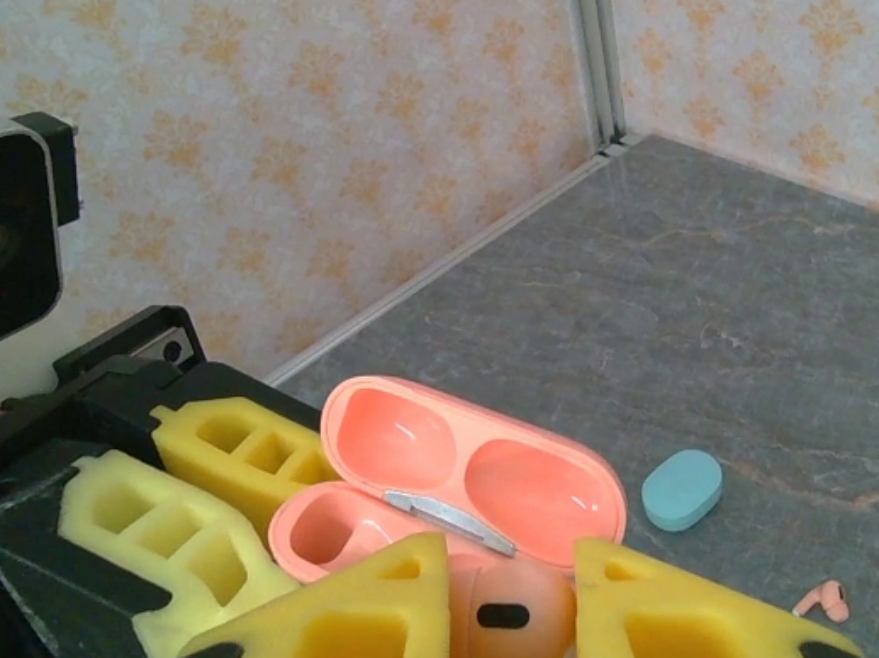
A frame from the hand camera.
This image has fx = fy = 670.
What is the distance between the closed light blue case near [681, 489] and the salmon-red earbud near [515, 619], measured point to point? 387 millimetres.
The closed light blue case near [681, 489]: how wide? 44 millimetres.
Report the longest visible dimension of the closed light blue case near [681, 489]. 62 millimetres.
